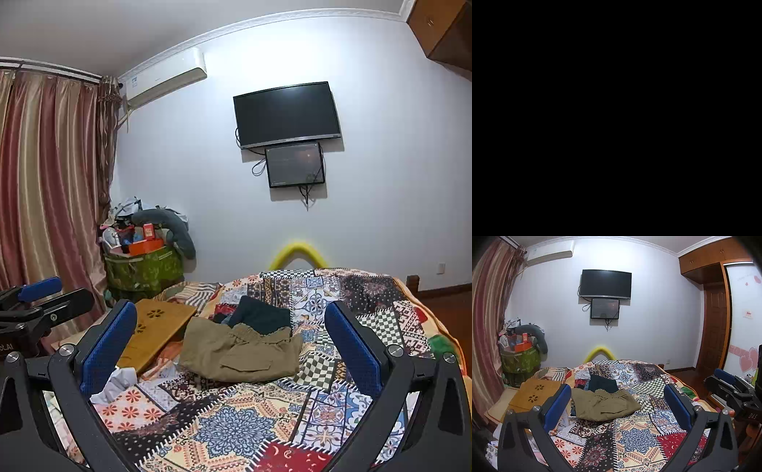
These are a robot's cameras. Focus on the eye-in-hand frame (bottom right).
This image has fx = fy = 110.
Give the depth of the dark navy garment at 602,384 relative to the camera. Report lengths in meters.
0.682 meters.
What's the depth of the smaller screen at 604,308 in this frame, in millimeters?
1458 millimeters.
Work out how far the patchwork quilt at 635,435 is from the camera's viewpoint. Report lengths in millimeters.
311 millimeters.
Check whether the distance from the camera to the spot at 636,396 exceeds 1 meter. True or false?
False.
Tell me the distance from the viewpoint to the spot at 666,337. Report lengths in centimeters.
187.6 centimeters.
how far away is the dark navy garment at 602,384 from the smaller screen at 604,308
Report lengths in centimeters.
112.9 centimeters.
